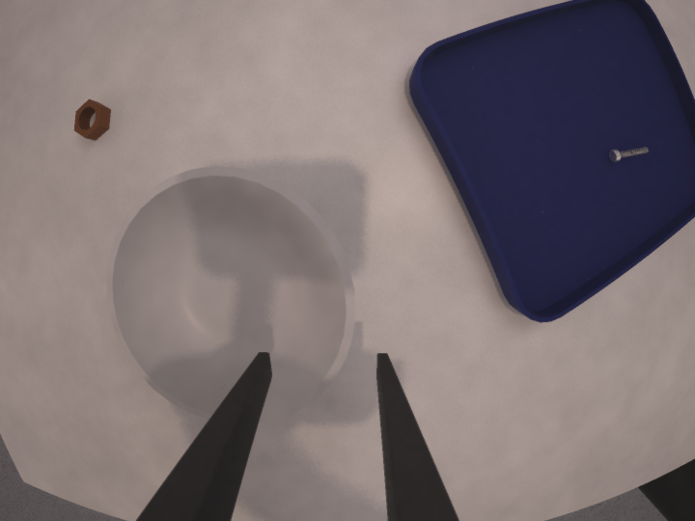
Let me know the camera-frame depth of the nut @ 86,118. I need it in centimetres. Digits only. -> 12.9
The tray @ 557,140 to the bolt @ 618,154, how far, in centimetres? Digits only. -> 3.2
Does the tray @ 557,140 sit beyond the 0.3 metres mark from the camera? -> no
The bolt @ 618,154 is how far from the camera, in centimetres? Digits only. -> 12.5
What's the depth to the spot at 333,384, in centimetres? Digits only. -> 15.0
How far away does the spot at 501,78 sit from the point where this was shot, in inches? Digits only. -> 5.0
